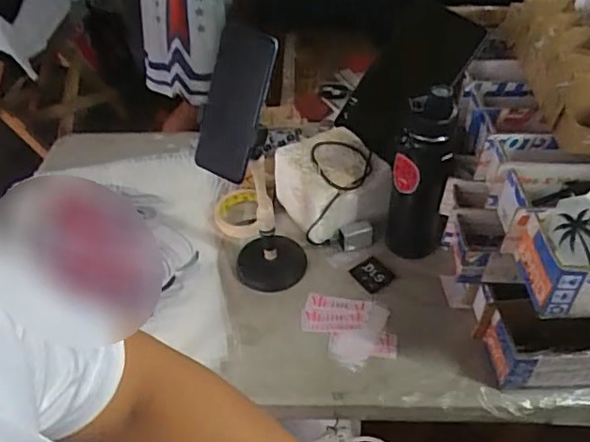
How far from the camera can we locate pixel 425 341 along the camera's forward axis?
0.77m

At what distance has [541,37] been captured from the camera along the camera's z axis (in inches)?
30.25

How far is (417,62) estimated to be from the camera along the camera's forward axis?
42.38 inches

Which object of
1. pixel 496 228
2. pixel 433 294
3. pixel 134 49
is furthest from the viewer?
pixel 134 49

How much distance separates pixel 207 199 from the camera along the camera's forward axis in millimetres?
981

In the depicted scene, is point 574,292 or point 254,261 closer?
point 574,292

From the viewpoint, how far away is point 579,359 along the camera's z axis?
2.162 feet

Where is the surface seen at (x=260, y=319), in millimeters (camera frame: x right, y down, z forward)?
(-51, 144, 806)

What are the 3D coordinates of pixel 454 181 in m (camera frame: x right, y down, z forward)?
(0.221, -0.054, 0.764)

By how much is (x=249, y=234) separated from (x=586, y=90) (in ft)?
1.75

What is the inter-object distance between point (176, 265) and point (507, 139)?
1.721 ft

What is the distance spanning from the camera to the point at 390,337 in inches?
30.33

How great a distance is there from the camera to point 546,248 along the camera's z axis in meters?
0.57

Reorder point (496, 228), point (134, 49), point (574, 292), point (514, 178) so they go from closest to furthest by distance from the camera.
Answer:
point (574, 292) → point (514, 178) → point (496, 228) → point (134, 49)

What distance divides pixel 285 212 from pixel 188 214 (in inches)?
6.68

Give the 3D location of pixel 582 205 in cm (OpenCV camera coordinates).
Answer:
(30.9, -1.7, 58.9)

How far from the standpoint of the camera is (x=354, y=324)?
2.580 ft

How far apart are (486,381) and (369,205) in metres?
0.31

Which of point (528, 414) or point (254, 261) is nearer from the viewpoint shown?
point (528, 414)

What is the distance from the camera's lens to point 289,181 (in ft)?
3.02

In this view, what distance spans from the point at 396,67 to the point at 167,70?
33.48 inches

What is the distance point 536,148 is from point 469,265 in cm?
17.8
